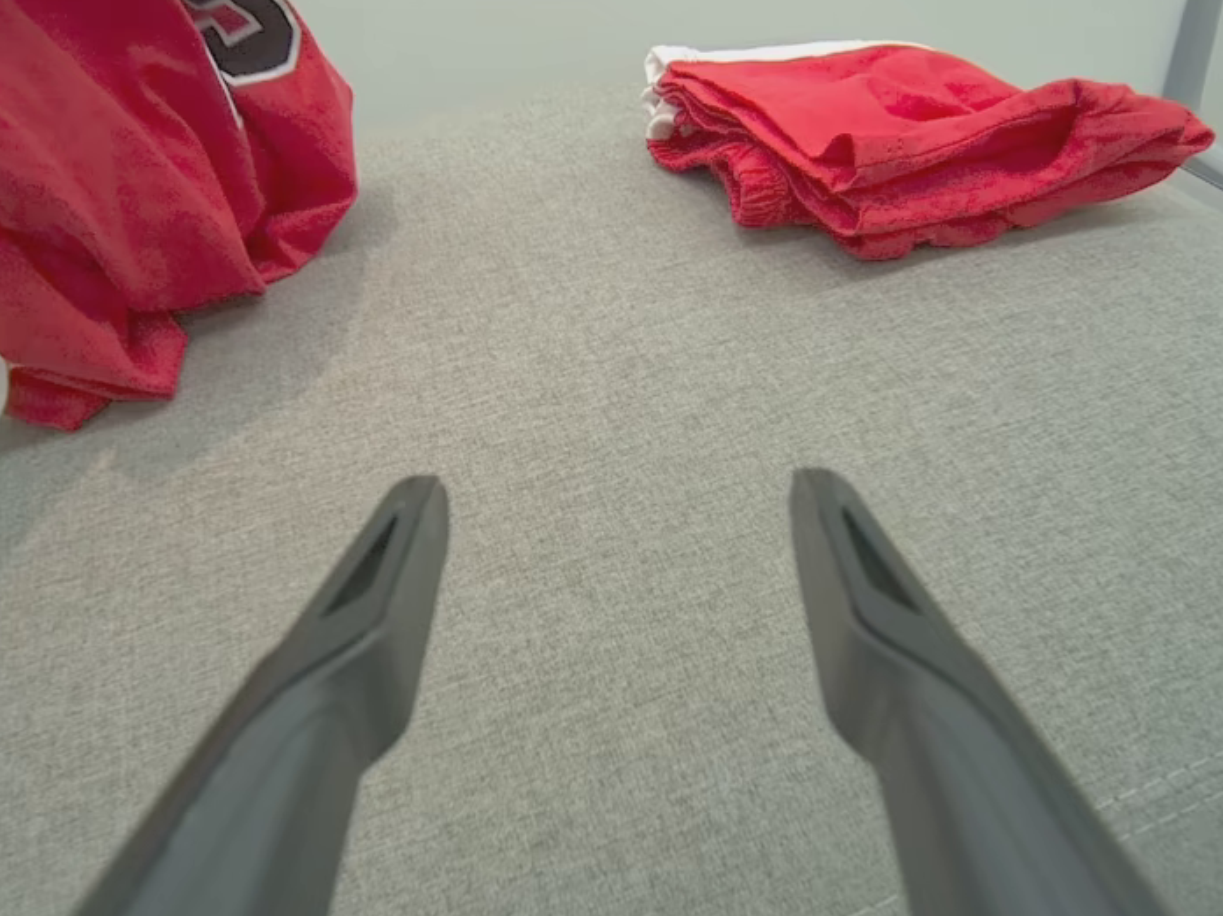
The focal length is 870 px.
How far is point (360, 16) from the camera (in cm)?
73.0
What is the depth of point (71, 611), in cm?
23.2
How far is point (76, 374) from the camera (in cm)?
27.0
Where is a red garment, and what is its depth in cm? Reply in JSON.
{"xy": [864, 137], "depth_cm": 27.4}
